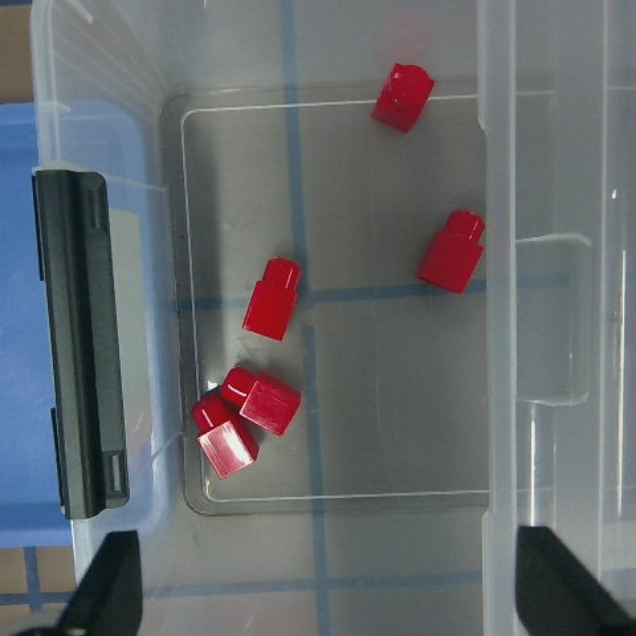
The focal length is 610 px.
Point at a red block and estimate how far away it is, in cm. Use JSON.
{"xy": [268, 403], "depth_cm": 44.4}
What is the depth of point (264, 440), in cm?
48.6
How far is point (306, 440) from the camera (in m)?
0.485
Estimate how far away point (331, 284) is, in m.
0.472
